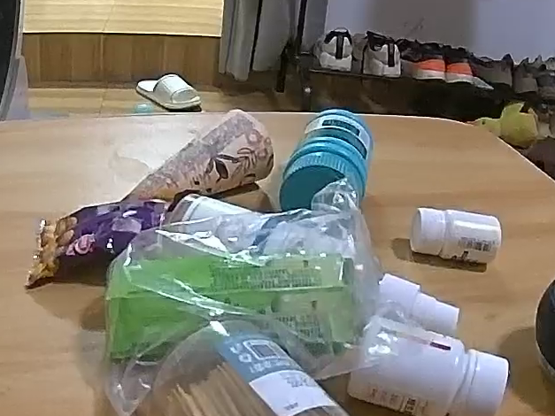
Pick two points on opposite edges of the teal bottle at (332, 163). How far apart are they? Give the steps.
Physical size ≈ 4.2 cm
Opposite edges: (290, 156), (367, 170)
Size in the image = sqrt((367 - 290)^2 + (170 - 156)^2) = 78 px
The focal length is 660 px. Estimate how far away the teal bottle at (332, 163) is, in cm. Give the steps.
Depth = focal length * physical size / size in the image = 660 * 4.2 / 78 = 35.5 cm
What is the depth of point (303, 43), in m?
1.861
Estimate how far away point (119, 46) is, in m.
1.994
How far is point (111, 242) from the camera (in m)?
0.303
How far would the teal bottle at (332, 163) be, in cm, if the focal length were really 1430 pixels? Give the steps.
Depth = focal length * physical size / size in the image = 1430 * 4.2 / 78 = 77.0 cm
